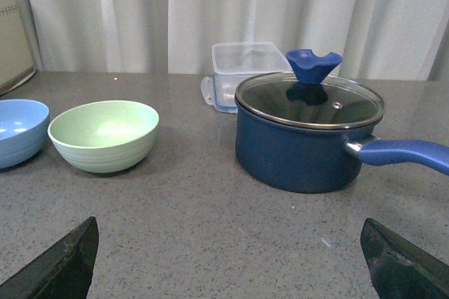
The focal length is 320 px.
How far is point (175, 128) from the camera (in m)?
0.497
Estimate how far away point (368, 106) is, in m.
0.333
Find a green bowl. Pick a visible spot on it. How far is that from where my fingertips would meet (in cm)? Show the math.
Where the fingertips would meet: pixel (222, 226), depth ~ 10.0 cm
Green bowl: pixel (104, 136), depth ~ 44.3 cm
Forward = object depth - fingertip depth = 44.3 - 10.0 = 34.3 cm
Right of the fingertips ~ -13.6 cm
Down from the fingertips ~ -4.7 cm
Distance = sqrt(forward**2 + right**2 + down**2) = sqrt(34.3**2 + (-13.6)**2 + (-4.7)**2) = 37.2 cm
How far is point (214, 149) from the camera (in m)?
0.437
